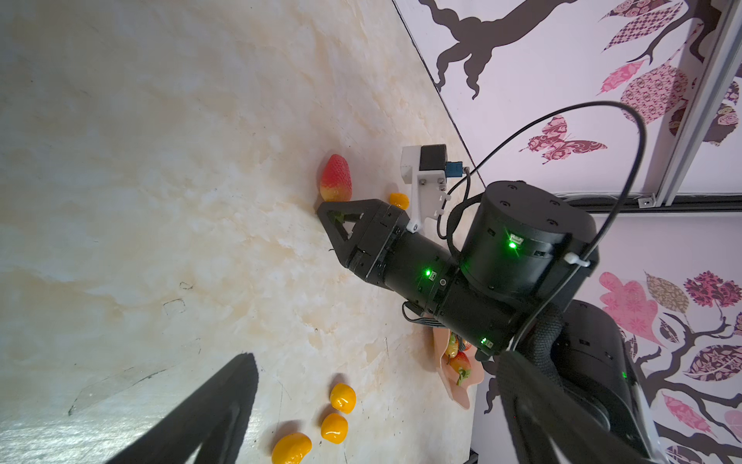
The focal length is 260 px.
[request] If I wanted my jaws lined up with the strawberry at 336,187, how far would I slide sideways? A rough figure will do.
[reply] Left: 4 centimeters
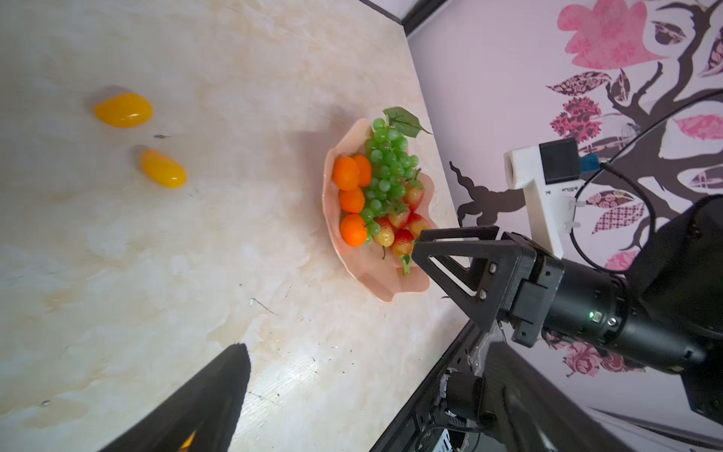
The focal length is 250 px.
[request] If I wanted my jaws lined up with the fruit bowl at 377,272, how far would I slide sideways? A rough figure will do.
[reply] Right: 2 centimeters
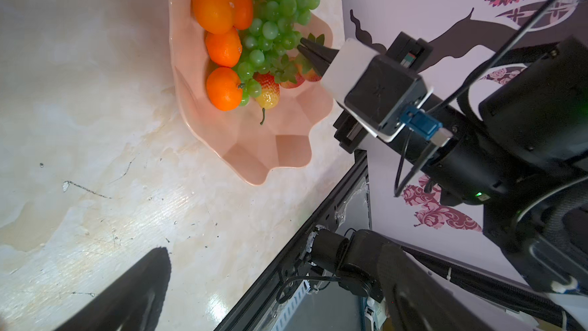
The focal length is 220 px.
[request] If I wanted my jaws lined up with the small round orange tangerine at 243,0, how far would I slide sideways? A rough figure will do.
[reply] Left: 3 centimeters
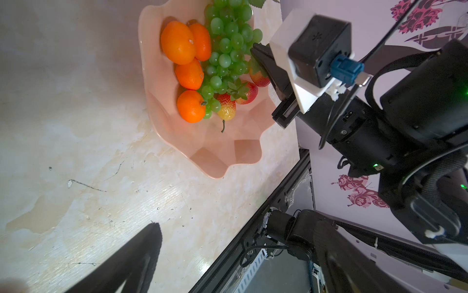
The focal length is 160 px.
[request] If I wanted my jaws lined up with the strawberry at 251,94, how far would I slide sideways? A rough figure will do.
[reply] Right: 3 centimeters
